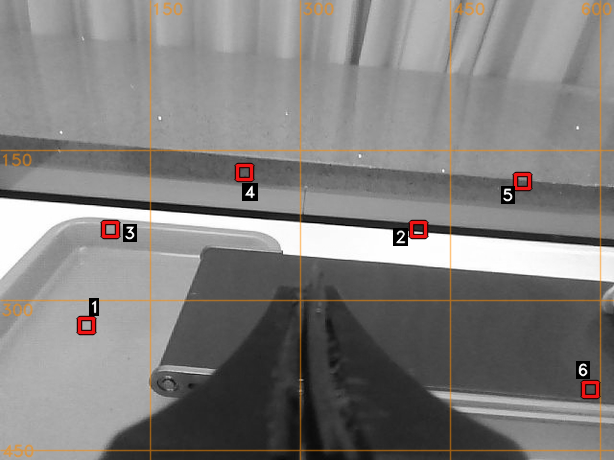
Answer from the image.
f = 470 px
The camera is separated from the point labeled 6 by 14 in.
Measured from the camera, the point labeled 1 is 18 in away.
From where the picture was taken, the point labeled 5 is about 24 in away.
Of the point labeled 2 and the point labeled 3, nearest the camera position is the point labeled 3.
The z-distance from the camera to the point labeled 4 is 24 in.
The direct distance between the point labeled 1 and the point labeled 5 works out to 21 in.
